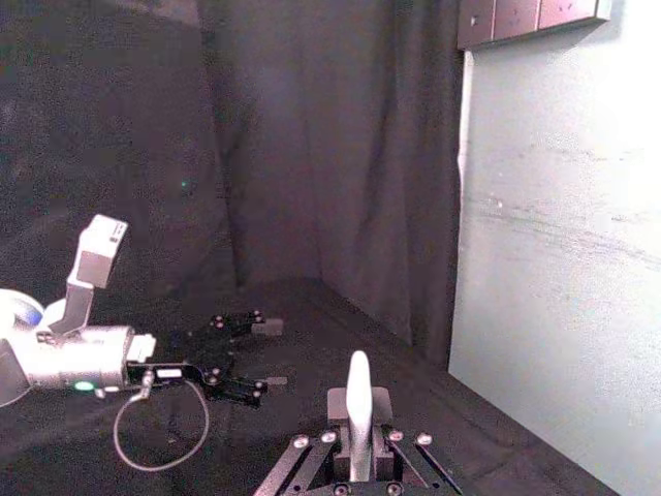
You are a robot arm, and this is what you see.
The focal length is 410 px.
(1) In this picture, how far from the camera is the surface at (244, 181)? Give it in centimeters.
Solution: 80.9 centimeters
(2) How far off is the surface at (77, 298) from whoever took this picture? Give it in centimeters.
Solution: 32.1 centimeters
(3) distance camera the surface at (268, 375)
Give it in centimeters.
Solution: 56.5 centimeters
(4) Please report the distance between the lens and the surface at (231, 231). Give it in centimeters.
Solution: 83.5 centimeters
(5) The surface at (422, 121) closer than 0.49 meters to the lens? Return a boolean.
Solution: false
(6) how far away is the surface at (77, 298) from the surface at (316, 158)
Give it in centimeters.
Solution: 58.8 centimeters
